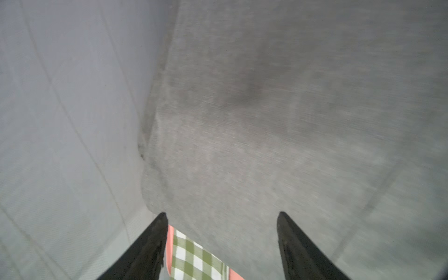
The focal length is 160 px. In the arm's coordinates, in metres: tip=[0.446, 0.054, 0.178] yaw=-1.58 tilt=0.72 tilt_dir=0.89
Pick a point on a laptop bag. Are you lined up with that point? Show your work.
Laptop bag: at (266, 121)
Going straight down, the gripper lands at: (260, 190)
Gap right in the image ≈ 0.006 m
Gap up in the image ≈ 0.061 m
Image right, in the arm's axes = (cos(yaw), sin(yaw)) = (cos(-1.58), sin(-1.58)) = (-0.009, -1.000)
Image up, in the arm's axes = (-sin(yaw), cos(yaw)) = (1.000, -0.009)
Move = gap right × image right + gap up × image up = 0.006 × (-0.009, -1.000) + 0.061 × (1.000, -0.009) = (0.061, -0.007) m
Target = tip + move = (0.446, 0.054) + (0.061, -0.007) = (0.507, 0.047) m
Distance to move = √(0.061² + (-0.007)²) = 0.061 m
Lined up (within 0.02 m)? 0.061 ≥ 0.02, so no
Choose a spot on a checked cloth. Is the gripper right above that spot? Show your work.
Checked cloth: at (191, 257)
Going straight down, the gripper lands at: (260, 190)
Gap right in the image ≈ -0.198 m
Gap up in the image ≈ -0.218 m
Image right, in the arm's axes = (cos(yaw), sin(yaw)) = (cos(-1.58), sin(-1.58)) = (-0.009, -1.000)
Image up, in the arm's axes = (-sin(yaw), cos(yaw)) = (1.000, -0.009)
Move = gap right × image right + gap up × image up = -0.198 × (-0.009, -1.000) + (-0.218) × (1.000, -0.009) = (-0.216, 0.200) m
Target = tip + move = (0.446, 0.054) + (-0.216, 0.200) = (0.230, 0.254) m
Distance to move = √((-0.216)² + 0.200²) = 0.294 m
Lined up (within 0.02 m)? 0.294 ≥ 0.02, so no
